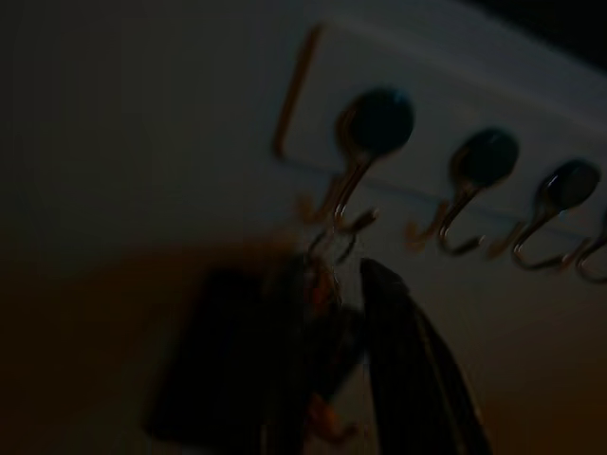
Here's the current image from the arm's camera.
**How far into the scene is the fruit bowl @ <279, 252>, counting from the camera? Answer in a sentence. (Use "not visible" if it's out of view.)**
not visible

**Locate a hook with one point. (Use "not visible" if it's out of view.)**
<353, 175>

